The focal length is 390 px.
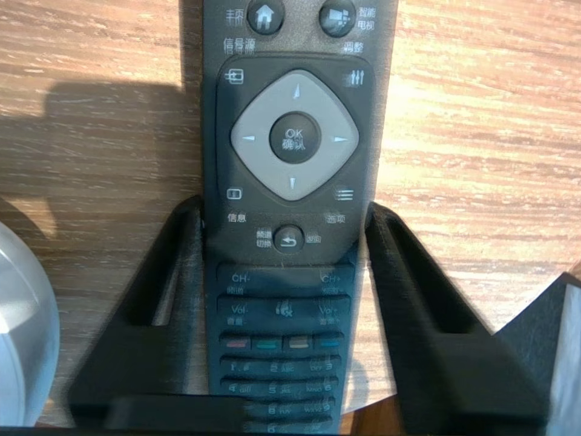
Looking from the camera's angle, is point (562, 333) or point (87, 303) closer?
point (87, 303)

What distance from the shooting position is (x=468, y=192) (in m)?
0.156

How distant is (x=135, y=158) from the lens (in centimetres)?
12.2

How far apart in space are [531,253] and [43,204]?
18.5cm

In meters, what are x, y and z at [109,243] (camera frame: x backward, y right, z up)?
(-0.125, -0.060, -0.008)

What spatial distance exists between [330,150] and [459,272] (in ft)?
0.312

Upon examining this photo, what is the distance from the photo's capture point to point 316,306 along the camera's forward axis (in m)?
0.109

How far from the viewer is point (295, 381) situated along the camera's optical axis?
0.115 metres

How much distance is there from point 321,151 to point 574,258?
0.142 m

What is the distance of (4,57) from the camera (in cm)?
10.6

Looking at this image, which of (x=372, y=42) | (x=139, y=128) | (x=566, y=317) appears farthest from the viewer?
(x=566, y=317)

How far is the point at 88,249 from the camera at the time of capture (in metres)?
0.124

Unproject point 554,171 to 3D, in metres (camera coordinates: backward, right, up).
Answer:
(-0.163, 0.102, 0.018)

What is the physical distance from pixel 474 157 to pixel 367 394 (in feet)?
0.340

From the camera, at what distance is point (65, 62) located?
110mm

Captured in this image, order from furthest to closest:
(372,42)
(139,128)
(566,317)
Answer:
(566,317), (139,128), (372,42)

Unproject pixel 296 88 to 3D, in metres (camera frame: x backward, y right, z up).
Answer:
(-0.090, 0.001, 0.030)

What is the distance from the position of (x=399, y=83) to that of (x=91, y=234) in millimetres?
114

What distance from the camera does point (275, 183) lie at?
0.317 ft

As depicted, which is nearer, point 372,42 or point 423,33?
point 372,42

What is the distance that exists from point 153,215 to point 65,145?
3.4cm

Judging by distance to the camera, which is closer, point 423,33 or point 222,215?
point 222,215

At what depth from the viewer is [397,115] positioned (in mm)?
140
